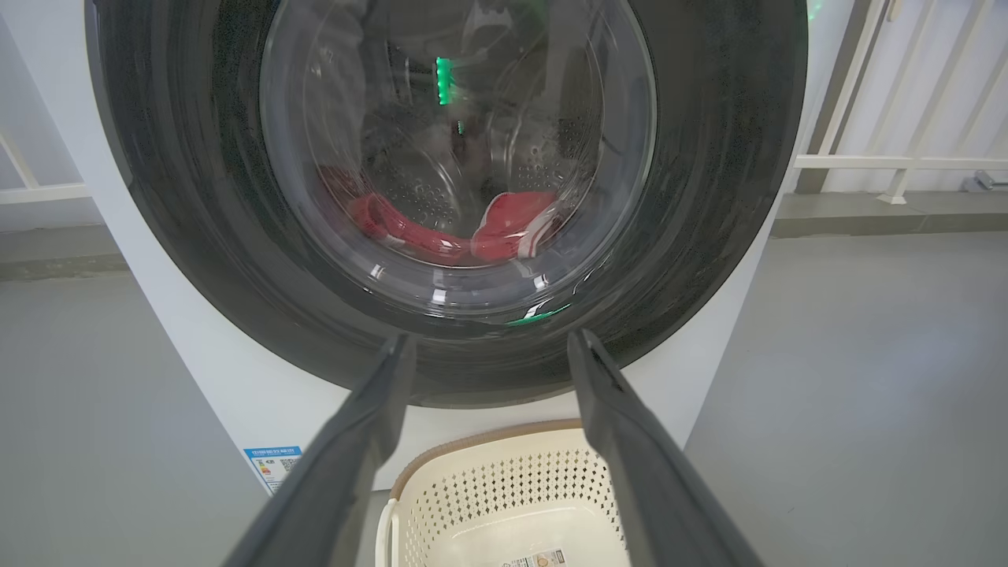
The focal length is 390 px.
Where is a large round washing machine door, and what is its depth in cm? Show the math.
Location: (708, 235)
Edge pixels: (135, 204), (772, 204)
Apparent size = 772 - 135 = 637 px
Actual size ≈ 45.0 cm
Depth = focal length × actual size / apparent size = 390 × 45.0 / 637 = 27.6 cm
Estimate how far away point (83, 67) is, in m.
0.220
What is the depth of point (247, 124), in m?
0.257
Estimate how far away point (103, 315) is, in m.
0.822
